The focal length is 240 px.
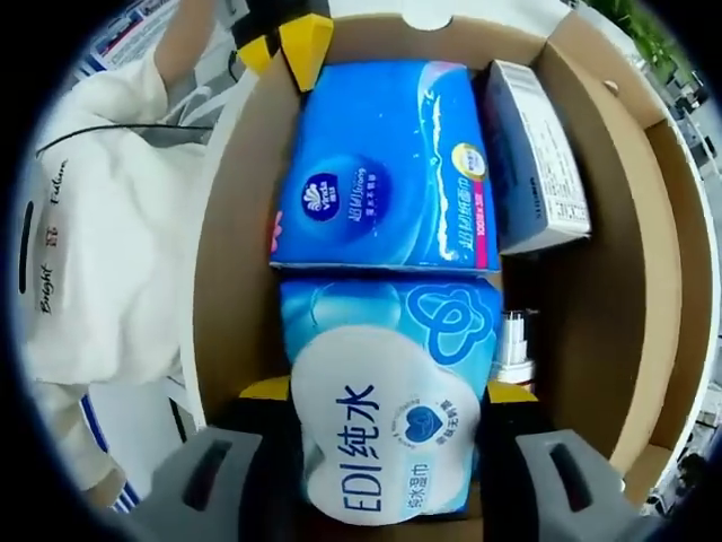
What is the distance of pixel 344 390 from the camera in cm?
7.6

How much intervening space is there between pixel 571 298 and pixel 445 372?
0.251ft

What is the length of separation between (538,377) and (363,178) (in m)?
0.137

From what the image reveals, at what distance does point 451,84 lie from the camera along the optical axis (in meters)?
0.096

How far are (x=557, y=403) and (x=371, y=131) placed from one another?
0.538 feet

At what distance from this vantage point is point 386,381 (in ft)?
0.250

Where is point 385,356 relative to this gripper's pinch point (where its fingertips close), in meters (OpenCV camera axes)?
(-0.010, -0.028, -0.049)

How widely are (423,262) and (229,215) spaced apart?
0.241 feet

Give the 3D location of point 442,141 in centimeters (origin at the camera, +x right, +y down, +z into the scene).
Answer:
(2.7, -5.8, 8.8)

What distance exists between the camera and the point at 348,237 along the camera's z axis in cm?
8.6

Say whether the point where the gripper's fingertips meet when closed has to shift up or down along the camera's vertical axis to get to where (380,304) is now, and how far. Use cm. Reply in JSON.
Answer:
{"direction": "up", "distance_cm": 4.5}

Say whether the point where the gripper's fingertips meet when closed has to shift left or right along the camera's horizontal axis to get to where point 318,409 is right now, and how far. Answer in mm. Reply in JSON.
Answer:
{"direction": "left", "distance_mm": 34}

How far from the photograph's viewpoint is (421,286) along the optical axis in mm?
87

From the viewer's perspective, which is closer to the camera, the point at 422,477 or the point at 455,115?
the point at 422,477

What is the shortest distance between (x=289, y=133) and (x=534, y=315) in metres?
0.163

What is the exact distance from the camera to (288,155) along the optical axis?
10.5 centimetres

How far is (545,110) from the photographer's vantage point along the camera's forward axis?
0.263ft

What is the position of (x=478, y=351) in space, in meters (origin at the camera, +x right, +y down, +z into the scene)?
(0.038, 0.029, 0.084)

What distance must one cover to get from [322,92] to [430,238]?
0.102 metres

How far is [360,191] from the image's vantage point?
0.284 feet

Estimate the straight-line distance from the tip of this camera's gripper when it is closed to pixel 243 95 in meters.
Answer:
0.318

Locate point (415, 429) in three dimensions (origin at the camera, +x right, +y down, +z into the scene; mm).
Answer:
(13, 56, 73)

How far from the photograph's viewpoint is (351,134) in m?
0.091
